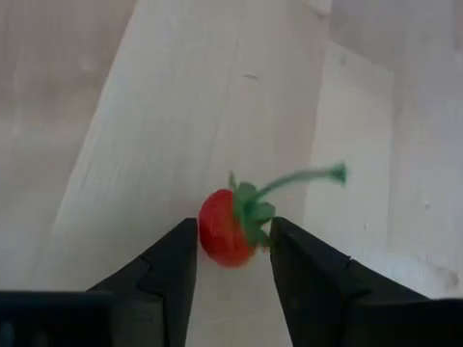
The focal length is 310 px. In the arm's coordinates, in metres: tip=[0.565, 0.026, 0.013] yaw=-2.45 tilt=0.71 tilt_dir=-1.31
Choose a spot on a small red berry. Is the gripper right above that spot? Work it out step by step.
Small red berry: at (221, 231)
Where the gripper would land: (233, 231)
Error right in the image ≈ -0.006 m
Error up in the image ≈ -0.001 m
Image right, in the arm's axes = (cos(yaw), sin(yaw)) = (cos(-2.45), sin(-2.45)) = (-0.770, -0.638)
Image up, in the arm's axes = (-sin(yaw), cos(yaw)) = (0.638, -0.770)
Move = error right × image right + error up × image up = -0.006 × (-0.770, -0.638) + (-0.001) × (0.638, -0.770) = (0.004, 0.005) m
Target = tip + move = (0.565, 0.026) + (0.004, 0.005) = (0.569, 0.031) m
Length of the move = √(0.004² + 0.005²) = 0.006 m
Lined up (within 0.02 m)? 0.006 < 0.02, so yes
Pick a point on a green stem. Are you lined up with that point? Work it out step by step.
Green stem: at (298, 178)
Where the gripper would land: (233, 231)
Error right in the image ≈ 0.036 m
Error up in the image ≈ 0.025 m
Image right, in the arm's axes = (cos(yaw), sin(yaw)) = (cos(-2.45), sin(-2.45)) = (-0.770, -0.638)
Image up, in the arm's axes = (-sin(yaw), cos(yaw)) = (0.638, -0.770)
Move = error right × image right + error up × image up = 0.036 × (-0.770, -0.638) + 0.025 × (0.638, -0.770) = (-0.012, -0.042) m
Target = tip + move = (0.565, 0.026) + (-0.012, -0.042) = (0.553, -0.016) m
Length of the move = √((-0.012)² + (-0.042)²) = 0.044 m
Lined up (within 0.02 m)? 0.044 ≥ 0.02, so no
